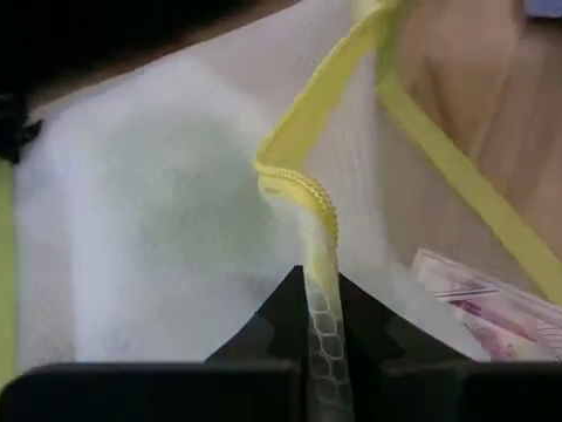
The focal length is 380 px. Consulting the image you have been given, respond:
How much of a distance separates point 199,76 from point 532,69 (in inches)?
8.09

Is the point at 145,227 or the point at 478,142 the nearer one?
the point at 145,227

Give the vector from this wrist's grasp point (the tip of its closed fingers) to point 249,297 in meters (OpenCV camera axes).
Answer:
(-0.022, 0.015, 0.043)

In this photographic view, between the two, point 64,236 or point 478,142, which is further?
point 478,142

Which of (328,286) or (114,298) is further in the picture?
(114,298)

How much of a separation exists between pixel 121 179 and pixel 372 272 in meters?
0.12

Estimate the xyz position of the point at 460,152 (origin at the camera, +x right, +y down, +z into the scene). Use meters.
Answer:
(0.096, -0.031, 0.202)

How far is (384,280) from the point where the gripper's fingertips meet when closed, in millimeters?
61

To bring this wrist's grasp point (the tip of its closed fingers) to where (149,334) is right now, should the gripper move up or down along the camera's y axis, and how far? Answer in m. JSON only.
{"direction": "down", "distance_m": 0.029}

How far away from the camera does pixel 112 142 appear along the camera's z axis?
19.4 cm

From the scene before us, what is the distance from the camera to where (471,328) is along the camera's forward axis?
0.498 feet

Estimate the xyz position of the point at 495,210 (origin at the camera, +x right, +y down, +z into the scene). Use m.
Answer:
(0.104, 0.000, 0.183)

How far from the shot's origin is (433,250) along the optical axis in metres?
0.17

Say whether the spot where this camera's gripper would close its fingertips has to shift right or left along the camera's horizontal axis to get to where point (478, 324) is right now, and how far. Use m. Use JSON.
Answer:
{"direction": "right", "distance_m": 0.071}

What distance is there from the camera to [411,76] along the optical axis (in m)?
0.23

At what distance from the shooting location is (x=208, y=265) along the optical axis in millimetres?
160

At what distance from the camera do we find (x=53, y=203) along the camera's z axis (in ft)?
0.59

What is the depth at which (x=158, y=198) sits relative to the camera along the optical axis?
175mm

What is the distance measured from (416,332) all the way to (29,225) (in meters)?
0.18

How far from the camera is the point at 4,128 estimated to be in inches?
7.66

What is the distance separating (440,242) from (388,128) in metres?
0.07

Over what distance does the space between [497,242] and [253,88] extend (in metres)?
0.14

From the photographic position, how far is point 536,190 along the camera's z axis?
189 millimetres

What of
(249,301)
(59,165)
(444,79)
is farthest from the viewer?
(444,79)

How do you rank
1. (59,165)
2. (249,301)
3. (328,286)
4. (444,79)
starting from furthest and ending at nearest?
1. (444,79)
2. (59,165)
3. (249,301)
4. (328,286)

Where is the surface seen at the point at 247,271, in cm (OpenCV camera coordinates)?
(-1.4, 2.5, 15.8)

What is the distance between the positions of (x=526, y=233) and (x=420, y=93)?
0.330 ft
